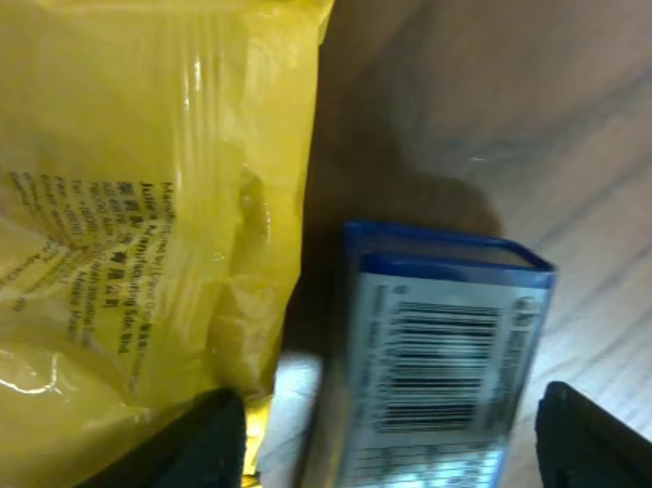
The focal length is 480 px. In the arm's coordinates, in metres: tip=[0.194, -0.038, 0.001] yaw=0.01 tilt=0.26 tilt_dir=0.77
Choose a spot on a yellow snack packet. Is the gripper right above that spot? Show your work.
Yellow snack packet: at (109, 258)
Where the gripper would land: (385, 420)
Gap right in the picture ≈ -0.043 m
Gap up in the picture ≈ 0.037 m
Picture right, in the arm's axes = (cos(yaw), sin(yaw)) = (cos(0.01), sin(0.01)) = (1.000, 0.010)
Picture up, in the arm's axes = (-sin(yaw), cos(yaw)) = (-0.010, 1.000)
Move = gap right * picture right + gap up * picture up = -0.043 * (1.000, 0.010) + 0.037 * (-0.010, 1.000) = (-0.043, 0.037) m
Target = tip + move = (0.194, -0.038) + (-0.043, 0.037) = (0.151, -0.001) m
Length of the move = sqrt((-0.043)^2 + 0.037^2) = 0.057 m
Lined up (within 0.02 m)? 0.057 >= 0.02, so no
